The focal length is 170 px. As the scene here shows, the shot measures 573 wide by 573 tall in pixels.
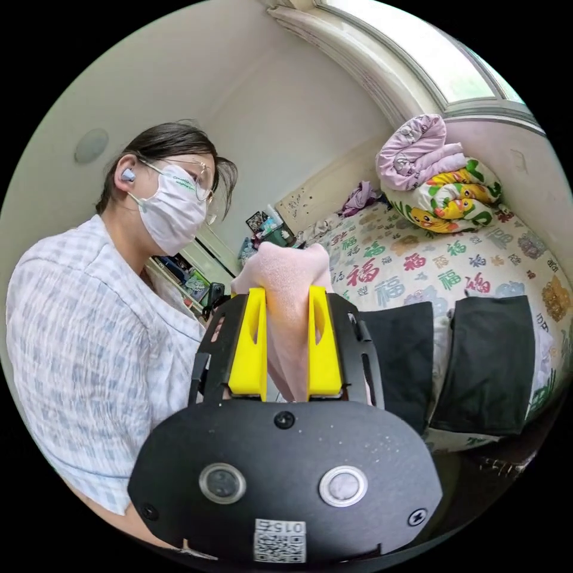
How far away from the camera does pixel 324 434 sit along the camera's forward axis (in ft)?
0.132

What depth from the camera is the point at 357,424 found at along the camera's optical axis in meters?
0.042

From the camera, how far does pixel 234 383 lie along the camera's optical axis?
61mm

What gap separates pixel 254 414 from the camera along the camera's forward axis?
0.151 feet

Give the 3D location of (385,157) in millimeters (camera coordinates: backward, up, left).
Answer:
(-583, 648, -464)

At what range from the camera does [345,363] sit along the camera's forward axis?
0.222 ft

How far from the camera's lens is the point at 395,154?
0.560 m

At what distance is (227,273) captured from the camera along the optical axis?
9.331 feet

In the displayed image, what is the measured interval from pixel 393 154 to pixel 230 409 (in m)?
1.014

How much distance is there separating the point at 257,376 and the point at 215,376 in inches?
0.71

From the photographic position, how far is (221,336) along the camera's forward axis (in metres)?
0.079

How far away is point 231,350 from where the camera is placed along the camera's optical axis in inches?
2.88

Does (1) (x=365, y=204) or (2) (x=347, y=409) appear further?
(1) (x=365, y=204)

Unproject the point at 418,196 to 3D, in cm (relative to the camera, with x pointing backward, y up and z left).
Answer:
(-59.8, 45.8, -61.9)

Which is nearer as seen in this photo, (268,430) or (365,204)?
(268,430)

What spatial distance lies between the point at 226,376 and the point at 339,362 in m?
0.049

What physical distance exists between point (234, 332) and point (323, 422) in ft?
0.190

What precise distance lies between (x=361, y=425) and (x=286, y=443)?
0.080ft

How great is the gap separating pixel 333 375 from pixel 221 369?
4.7 cm

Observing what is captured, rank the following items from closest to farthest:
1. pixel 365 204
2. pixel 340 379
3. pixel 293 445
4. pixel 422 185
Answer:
pixel 293 445 < pixel 340 379 < pixel 422 185 < pixel 365 204

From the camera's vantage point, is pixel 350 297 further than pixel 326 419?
Yes

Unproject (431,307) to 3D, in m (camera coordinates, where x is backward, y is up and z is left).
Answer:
(-0.411, -0.048, -0.435)

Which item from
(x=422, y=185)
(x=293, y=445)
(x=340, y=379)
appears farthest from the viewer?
(x=422, y=185)
